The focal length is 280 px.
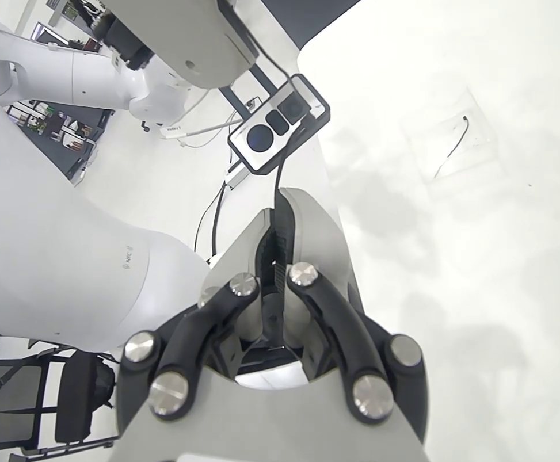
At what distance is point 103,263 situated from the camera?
1.316 feet

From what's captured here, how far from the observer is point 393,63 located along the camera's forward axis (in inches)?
18.52

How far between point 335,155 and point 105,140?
5110 millimetres

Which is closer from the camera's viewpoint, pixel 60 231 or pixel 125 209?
pixel 60 231

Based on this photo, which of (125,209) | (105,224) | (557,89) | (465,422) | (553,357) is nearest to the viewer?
(553,357)

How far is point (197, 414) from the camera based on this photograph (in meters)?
0.06

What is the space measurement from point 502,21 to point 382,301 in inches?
17.44

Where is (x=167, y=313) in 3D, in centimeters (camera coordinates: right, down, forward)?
(-18.7, 14.1, 47.9)

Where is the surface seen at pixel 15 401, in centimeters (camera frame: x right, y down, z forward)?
(-144.1, 94.7, 141.1)

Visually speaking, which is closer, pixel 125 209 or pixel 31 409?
pixel 31 409

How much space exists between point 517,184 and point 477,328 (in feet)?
0.55

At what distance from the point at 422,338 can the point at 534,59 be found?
384 mm

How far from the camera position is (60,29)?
434.6 cm

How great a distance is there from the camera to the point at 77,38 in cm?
450.4

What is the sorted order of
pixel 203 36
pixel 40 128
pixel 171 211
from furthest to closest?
1. pixel 40 128
2. pixel 171 211
3. pixel 203 36

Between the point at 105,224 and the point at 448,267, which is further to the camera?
the point at 105,224

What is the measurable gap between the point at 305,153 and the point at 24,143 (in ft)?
4.44

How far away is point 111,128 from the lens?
4.35m

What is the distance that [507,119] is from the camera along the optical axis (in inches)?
13.42

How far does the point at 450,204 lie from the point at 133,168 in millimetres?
3310

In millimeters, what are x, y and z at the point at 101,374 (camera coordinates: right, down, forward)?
(-1136, 929, 1762)

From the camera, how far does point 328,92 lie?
54.0 centimetres

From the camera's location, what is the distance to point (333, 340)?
74 mm
